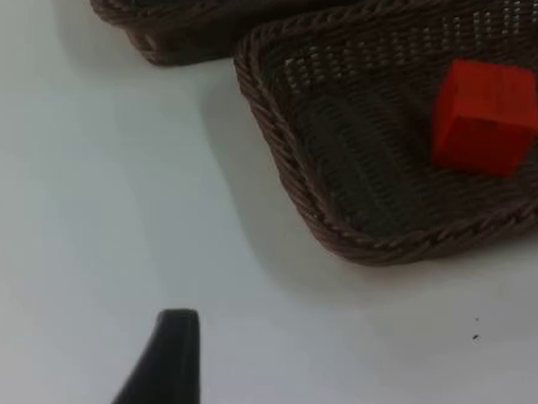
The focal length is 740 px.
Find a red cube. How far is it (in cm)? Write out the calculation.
Position in the image: (486, 113)
Edge pixels: (479, 172), (494, 64)
Size in the image = √((494 − 479)² + (172 − 64)²) = 109 px
Actual size ≈ 6.7 cm
Depth = focal length × actual size / size in the image = 740 × 6.7 / 109 = 45.5 cm
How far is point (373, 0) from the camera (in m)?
0.510
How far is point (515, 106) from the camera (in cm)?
44.3
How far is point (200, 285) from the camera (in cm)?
44.4
